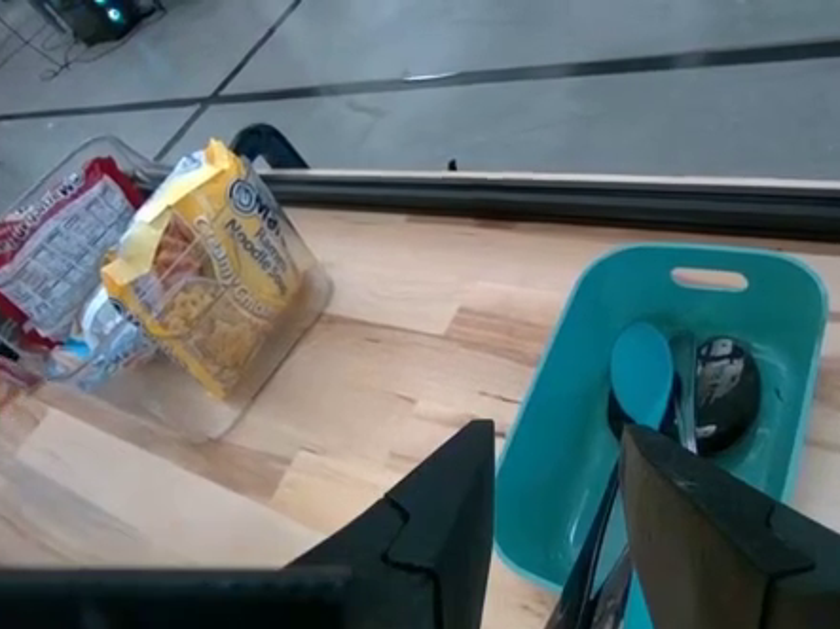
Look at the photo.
left or right for the teal bin at pixel (744, 294)
Reply in plain English. -> From the hand's current position, the teal bin at pixel (744, 294) is to the right.
am I lined up on the blue spoon at pixel (643, 372) to within 4 cm
(Y/N) -> N
Estimate how much forward motion is left before the fingertips draw even with the blue spoon at pixel (643, 372). Reply in plain English. -> In the gripper's forward direction, the gap from the tips to the blue spoon at pixel (643, 372) measures 16.9 cm.
